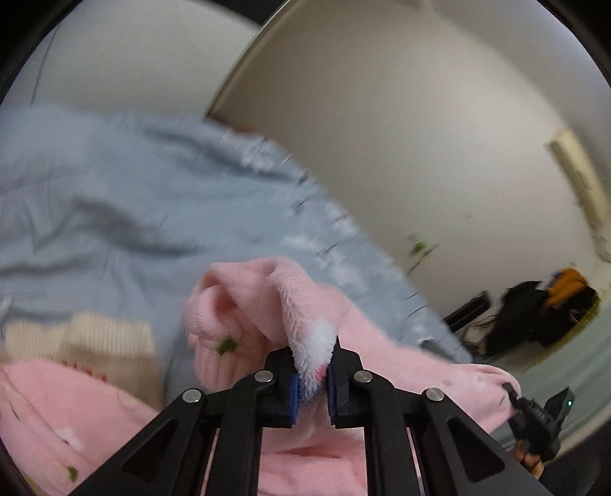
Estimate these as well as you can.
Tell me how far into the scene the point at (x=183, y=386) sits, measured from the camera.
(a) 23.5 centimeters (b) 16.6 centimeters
(a)
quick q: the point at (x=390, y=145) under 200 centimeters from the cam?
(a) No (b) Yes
(b)
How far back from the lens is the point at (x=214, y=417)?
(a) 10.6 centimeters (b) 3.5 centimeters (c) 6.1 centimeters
(c)
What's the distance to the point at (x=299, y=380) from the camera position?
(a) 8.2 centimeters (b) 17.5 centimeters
(a)
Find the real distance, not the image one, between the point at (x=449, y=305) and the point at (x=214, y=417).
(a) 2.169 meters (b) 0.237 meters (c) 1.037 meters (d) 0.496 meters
(a)
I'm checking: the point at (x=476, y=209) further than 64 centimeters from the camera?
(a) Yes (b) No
(a)
